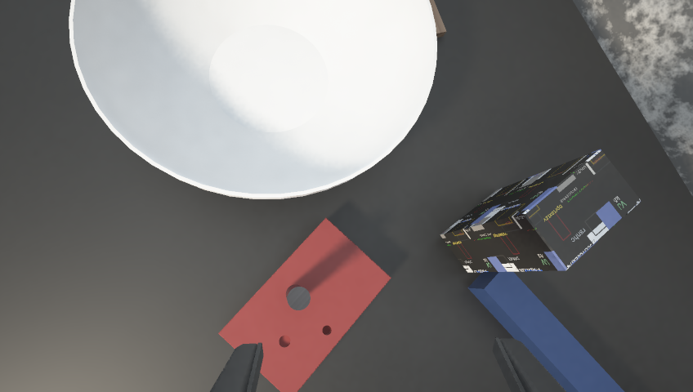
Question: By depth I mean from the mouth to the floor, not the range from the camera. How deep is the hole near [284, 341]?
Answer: roughly 0.4 centimeters

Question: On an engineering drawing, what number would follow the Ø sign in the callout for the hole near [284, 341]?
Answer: roughly 0.7 centimeters

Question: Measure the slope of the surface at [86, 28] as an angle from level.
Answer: roughly 74°

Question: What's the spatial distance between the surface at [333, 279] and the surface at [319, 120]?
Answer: roughly 12.2 centimeters

